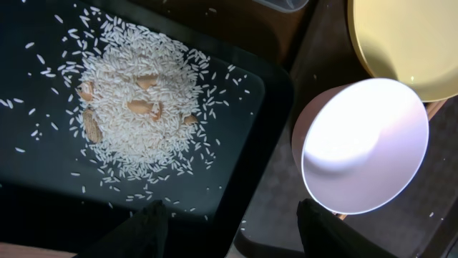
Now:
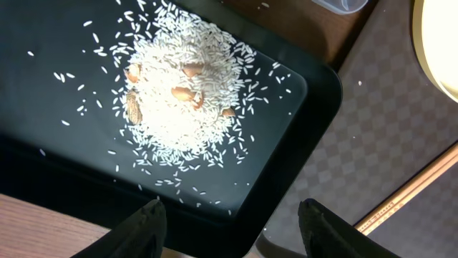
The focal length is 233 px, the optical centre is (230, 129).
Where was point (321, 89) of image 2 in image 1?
[277, 87]
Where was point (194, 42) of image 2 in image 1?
[145, 54]
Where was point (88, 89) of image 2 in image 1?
[40, 112]
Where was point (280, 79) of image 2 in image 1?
[237, 81]
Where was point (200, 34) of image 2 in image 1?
[150, 45]
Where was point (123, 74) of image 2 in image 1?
[76, 94]
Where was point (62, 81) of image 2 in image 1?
[10, 107]
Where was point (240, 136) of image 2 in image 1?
[206, 141]
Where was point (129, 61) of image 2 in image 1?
[80, 79]
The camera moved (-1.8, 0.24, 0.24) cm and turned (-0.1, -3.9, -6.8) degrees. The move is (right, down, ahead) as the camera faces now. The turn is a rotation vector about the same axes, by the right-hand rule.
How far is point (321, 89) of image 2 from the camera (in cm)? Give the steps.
In image 1: (277, 87)
Lens distortion: small
Corrected for the turn = (277, 87) rotated by (0.1, 3.9, 6.8) degrees = (299, 93)
Disparity in x = 299 - 321 = -22 px
Pixels from centre = 299 - 230 = 69 px
Depth = (focal length × move right - pixels from centre × move ahead) / disparity = (233 × (-1.8) - 69 × 0.24) / (-22) = (-419.4 - 16.56) / (-22) = -435.96 / (-22) = 19.8 cm
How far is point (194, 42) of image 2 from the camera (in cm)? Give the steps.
In image 1: (145, 54)
Lens distortion: small
Corrected for the turn = (145, 54) rotated by (0.1, 3.9, 6.8) degrees = (172, 47)
Disparity in x = 172 - 194 = -22 px
Pixels from centre = 172 - 230 = -58 px
Depth = (focal length × move right - pixels from centre × move ahead) / disparity = (233 × (-1.8) - (-58) × 0.24) / (-22) = (-419.4 - (-13.92)) / (-22) = -405.48 / (-22) = 18.4 cm
